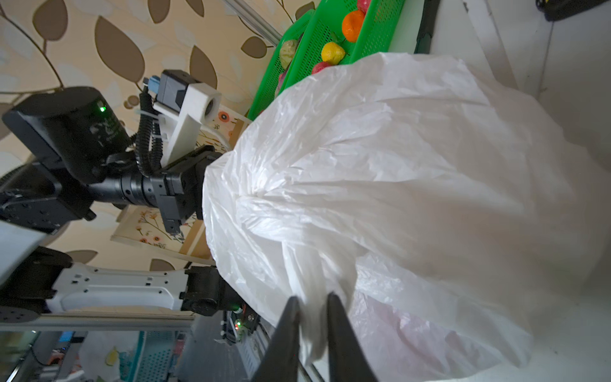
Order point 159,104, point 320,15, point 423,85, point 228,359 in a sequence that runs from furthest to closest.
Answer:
point 320,15, point 228,359, point 159,104, point 423,85

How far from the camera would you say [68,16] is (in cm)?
53.8

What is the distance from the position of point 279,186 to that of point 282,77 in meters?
0.655

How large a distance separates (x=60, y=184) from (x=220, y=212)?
225 millimetres

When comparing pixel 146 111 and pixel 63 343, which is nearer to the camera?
pixel 146 111

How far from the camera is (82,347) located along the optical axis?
691 millimetres

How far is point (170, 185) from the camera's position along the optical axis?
0.206m

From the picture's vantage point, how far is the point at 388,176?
0.102 meters

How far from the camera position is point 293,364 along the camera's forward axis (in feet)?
0.200

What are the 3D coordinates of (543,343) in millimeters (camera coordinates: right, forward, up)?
(182, 169, -118)

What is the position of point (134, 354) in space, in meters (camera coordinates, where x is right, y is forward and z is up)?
(-0.603, 0.719, -0.532)

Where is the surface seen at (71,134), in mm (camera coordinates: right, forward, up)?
(-222, 196, 44)

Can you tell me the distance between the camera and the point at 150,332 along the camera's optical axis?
73.4 cm

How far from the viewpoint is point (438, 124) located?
4.14 inches

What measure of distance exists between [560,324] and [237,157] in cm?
26.9

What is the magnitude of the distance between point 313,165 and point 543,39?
12.53 inches

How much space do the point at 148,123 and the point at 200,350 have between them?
0.705 meters

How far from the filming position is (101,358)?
79.7 centimetres

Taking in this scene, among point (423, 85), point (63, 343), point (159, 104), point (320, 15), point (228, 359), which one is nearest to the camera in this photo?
point (423, 85)

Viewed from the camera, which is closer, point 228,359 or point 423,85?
point 423,85

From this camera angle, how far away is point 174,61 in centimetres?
66.5

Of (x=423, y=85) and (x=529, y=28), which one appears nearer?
(x=423, y=85)

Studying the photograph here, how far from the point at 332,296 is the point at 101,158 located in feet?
0.885
